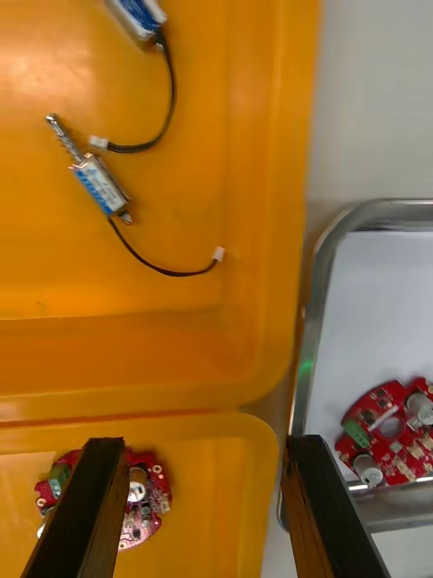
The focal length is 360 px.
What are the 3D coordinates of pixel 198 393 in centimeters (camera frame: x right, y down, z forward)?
(-0.5, 5.2, 16.4)

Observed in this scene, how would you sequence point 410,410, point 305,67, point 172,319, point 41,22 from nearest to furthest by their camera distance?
point 305,67, point 41,22, point 172,319, point 410,410

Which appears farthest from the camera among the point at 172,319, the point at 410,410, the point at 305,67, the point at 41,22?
the point at 410,410

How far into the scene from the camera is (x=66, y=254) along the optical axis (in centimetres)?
20.0

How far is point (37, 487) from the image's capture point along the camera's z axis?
24.6cm

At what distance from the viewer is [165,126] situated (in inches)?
7.11

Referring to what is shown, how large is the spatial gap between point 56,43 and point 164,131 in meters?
0.06

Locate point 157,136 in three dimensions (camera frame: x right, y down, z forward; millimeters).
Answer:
(-26, -73, 180)

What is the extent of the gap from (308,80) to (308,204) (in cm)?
9.2

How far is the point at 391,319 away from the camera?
24.3cm

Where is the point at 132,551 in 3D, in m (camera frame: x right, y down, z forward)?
(-0.063, 0.224, 0.289)

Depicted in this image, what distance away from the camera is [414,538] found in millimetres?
340

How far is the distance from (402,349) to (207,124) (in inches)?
8.04

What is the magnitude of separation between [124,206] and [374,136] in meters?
0.15

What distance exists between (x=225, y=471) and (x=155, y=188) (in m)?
0.19

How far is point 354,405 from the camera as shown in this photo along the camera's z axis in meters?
0.26

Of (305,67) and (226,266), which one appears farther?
(226,266)

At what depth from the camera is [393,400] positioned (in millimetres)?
263

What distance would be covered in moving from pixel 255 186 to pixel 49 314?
0.14m

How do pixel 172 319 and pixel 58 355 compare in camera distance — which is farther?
pixel 172 319

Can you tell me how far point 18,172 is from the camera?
0.596 feet

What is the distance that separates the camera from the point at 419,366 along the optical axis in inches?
10.27

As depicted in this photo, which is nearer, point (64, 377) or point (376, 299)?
point (64, 377)
